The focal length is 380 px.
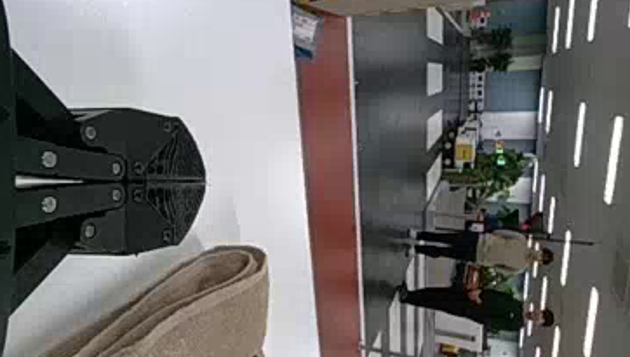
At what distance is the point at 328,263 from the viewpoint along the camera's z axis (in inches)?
106.43

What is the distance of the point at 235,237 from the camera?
15.45 inches

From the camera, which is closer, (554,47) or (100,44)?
(100,44)

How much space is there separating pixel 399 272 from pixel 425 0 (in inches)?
139.35

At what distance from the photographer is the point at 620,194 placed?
478.3 cm

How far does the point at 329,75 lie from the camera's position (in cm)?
260.3

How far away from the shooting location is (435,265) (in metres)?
7.147

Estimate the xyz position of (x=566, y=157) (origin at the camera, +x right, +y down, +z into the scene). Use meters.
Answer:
(5.704, -0.476, 8.258)

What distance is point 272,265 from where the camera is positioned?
455mm

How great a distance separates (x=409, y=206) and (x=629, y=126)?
117.05 inches

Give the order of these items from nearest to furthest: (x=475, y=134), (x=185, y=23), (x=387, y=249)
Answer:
(x=185, y=23) → (x=387, y=249) → (x=475, y=134)

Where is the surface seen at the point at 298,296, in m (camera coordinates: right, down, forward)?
(-0.022, 0.163, 0.520)

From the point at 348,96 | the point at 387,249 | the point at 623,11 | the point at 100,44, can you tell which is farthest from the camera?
the point at 623,11

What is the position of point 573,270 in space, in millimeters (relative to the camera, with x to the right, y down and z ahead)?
(4816, 1720, 6755)

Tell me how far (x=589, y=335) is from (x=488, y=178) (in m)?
3.658

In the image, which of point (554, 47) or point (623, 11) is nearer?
point (623, 11)

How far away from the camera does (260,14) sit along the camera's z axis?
409mm

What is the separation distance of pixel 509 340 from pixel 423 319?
6.636 metres

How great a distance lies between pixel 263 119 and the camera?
426mm

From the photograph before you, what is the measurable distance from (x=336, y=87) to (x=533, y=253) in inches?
135.57

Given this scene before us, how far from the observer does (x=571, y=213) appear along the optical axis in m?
7.342

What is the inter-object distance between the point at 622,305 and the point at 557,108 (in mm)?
6661

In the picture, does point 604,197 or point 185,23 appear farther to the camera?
point 604,197
